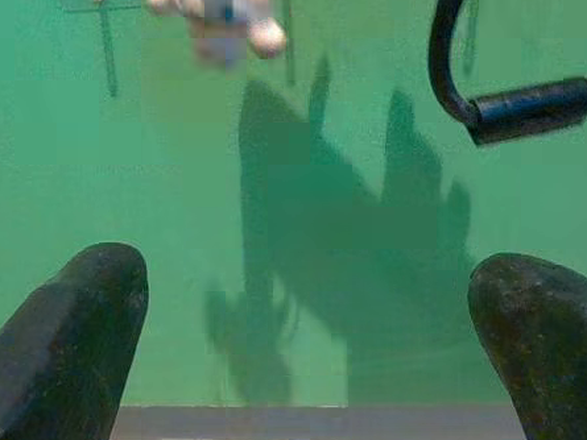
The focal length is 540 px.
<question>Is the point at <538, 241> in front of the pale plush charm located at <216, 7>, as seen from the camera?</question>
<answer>nope</answer>
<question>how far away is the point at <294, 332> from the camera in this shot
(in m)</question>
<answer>roughly 0.371 m</answer>
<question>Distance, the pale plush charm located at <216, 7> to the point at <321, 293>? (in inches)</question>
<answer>roughly 8.6 in</answer>
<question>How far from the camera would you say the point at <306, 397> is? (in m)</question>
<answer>roughly 0.406 m</answer>
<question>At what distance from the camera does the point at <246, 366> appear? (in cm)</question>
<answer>roughly 38.8 cm</answer>
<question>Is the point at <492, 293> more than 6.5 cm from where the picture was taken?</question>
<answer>yep</answer>
